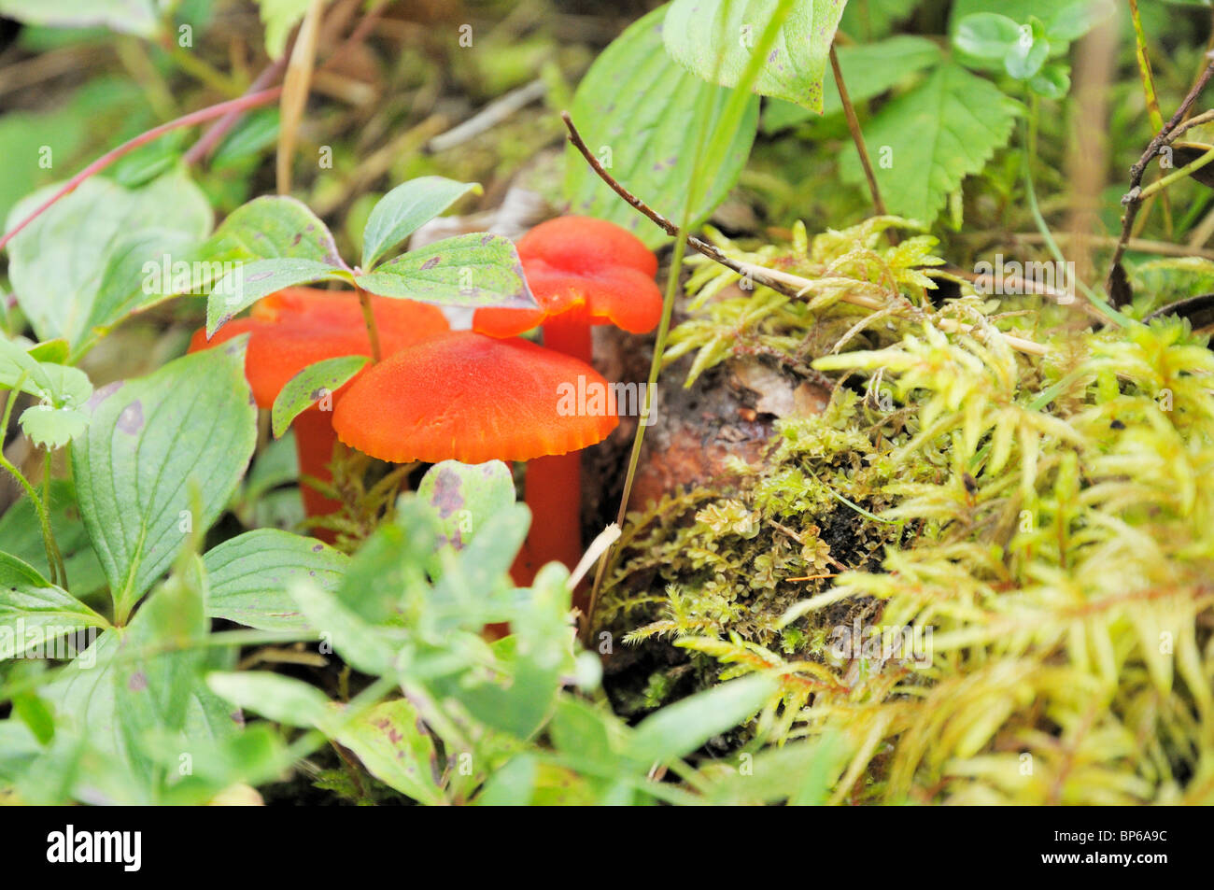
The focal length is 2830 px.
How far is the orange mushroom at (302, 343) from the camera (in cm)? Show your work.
Opposite edges: (190, 353), (449, 327)
True span: about 3.2 cm
Span in the image = sqrt((449 - 190)^2 + (353 - 327)^2) = 260 px
Depth = focal length * true span / span in the image = 2830 * 3.2 / 260 = 34.8 cm
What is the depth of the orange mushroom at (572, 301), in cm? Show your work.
Opposite edges: (632, 233), (514, 578)
True span: about 4.4 cm
Span in the image = sqrt((632 - 514)^2 + (578 - 233)^2) = 365 px
Depth = focal length * true span / span in the image = 2830 * 4.4 / 365 = 34.1 cm
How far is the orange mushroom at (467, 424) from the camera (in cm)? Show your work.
Opposite edges: (355, 380), (579, 561)
True span: about 3.3 cm
Span in the image = sqrt((579 - 355)^2 + (561 - 380)^2) = 288 px
Depth = focal length * true span / span in the image = 2830 * 3.3 / 288 = 32.4 cm
